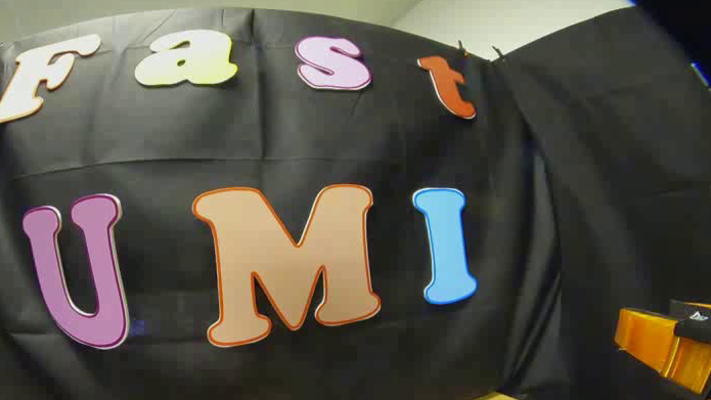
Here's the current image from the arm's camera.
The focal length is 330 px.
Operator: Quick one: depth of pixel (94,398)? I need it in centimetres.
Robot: Approx. 39.5 cm.
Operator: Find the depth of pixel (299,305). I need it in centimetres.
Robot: Approx. 60.5 cm.
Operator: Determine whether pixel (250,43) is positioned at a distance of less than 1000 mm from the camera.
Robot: Yes.
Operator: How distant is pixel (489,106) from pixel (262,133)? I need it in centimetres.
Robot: Approx. 71.0 cm.
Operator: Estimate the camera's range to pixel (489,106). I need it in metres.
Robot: Approx. 0.962 m.
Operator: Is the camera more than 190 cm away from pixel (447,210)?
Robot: No.
